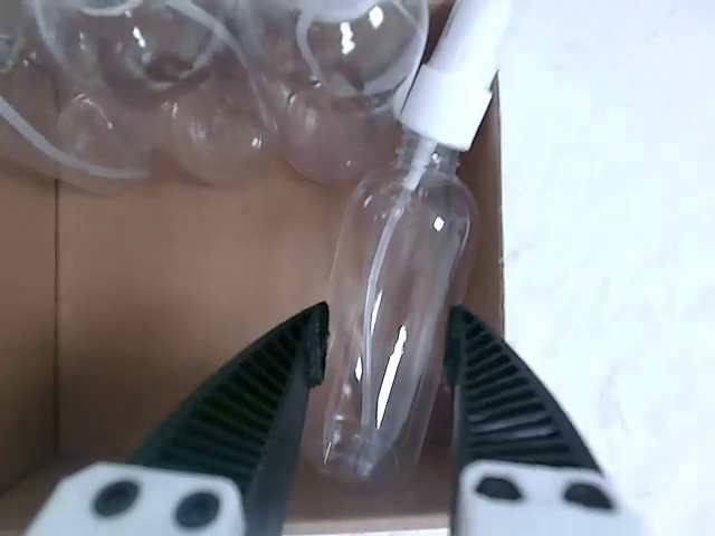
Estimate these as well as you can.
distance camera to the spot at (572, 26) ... 215 millimetres
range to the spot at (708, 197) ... 212 millimetres
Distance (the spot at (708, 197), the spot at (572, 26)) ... 92 millimetres
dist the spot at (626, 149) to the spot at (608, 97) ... 23 millimetres
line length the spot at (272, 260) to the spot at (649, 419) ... 164 millimetres
